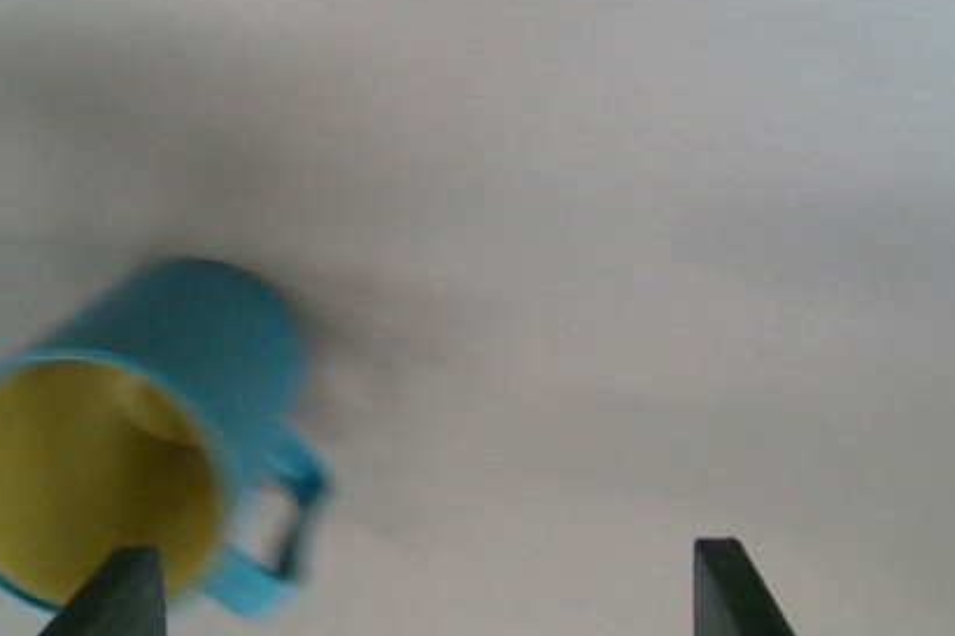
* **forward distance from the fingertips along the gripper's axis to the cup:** 6.1 inches
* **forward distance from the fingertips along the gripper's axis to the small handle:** 5.1 inches
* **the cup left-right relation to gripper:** Left
